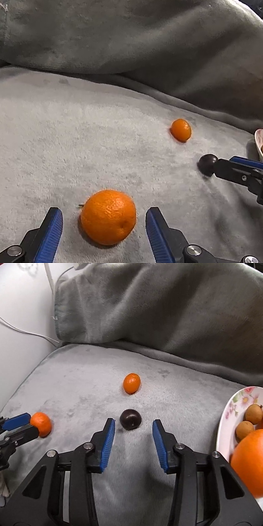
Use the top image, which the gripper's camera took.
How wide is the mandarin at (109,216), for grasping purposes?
Approximately 1.4 in

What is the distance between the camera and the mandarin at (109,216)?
Approximately 4.7 in

